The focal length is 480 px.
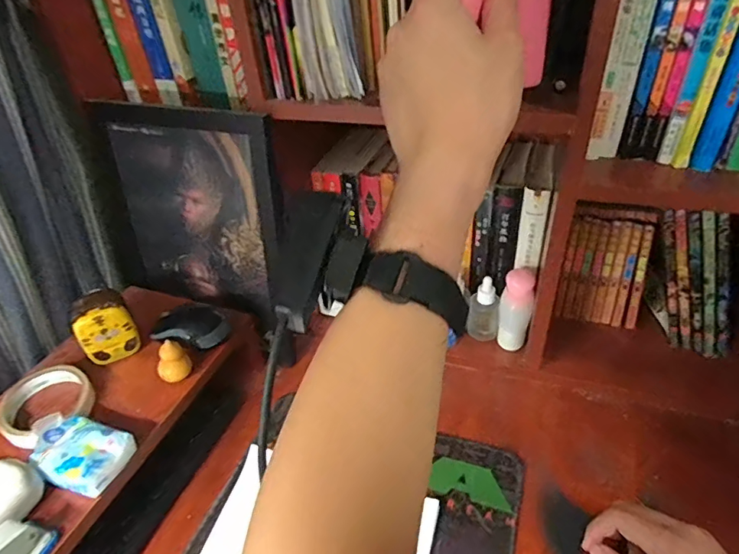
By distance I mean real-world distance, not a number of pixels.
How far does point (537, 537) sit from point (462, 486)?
82 mm

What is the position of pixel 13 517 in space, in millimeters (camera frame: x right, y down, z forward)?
(-281, 190, 376)

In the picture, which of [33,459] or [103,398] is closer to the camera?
[33,459]

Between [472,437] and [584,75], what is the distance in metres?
0.389

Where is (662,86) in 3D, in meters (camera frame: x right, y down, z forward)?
(0.255, -0.166, 0.416)

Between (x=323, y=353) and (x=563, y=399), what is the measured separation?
45.6 cm

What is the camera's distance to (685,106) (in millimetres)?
416

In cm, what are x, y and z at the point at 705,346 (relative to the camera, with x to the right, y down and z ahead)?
(40.7, 8.4, 57.8)

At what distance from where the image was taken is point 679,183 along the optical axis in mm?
428

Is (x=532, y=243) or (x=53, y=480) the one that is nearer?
(x=53, y=480)

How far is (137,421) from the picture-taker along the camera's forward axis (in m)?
0.475

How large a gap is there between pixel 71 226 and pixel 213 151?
216 millimetres

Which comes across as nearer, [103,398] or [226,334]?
[103,398]

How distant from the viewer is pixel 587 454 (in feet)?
1.743

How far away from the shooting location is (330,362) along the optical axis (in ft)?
0.747

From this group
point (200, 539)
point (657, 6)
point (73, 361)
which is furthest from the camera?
point (73, 361)

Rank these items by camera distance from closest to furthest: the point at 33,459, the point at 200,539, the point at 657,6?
the point at 657,6
the point at 33,459
the point at 200,539

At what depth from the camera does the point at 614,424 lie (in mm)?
555

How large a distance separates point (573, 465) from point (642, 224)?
28.1 centimetres

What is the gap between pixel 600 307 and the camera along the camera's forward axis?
0.638m

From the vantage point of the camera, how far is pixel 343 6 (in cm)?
42.6

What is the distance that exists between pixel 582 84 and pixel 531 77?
41 mm

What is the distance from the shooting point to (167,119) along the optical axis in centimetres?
51.8
